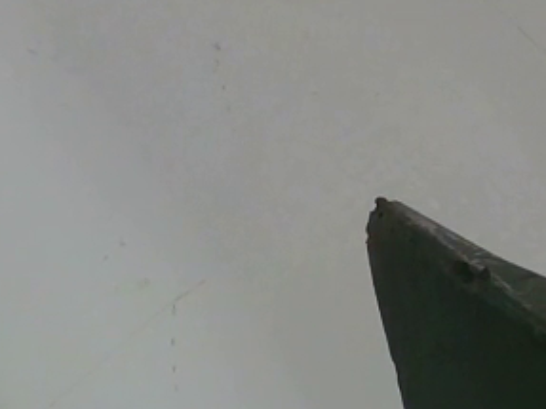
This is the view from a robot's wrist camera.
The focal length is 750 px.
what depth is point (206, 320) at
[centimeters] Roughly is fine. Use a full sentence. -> In camera coordinates, point (206, 320) has a depth of 46 centimeters.
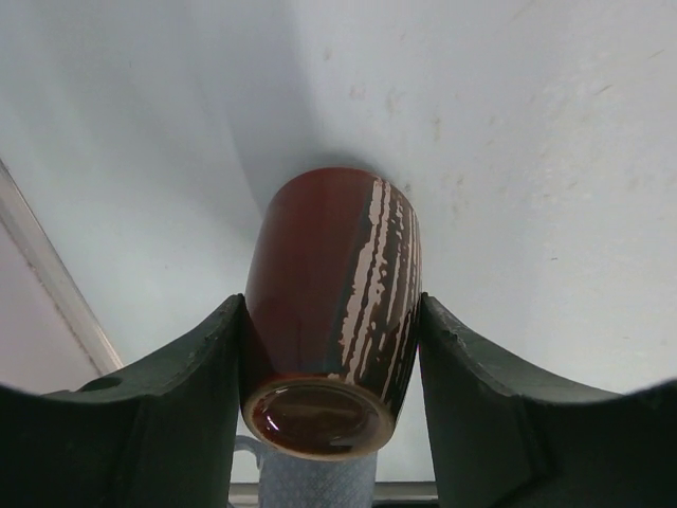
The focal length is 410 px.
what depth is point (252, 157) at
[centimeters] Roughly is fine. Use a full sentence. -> In camera coordinates, point (252, 157) has a depth of 17 centimeters.
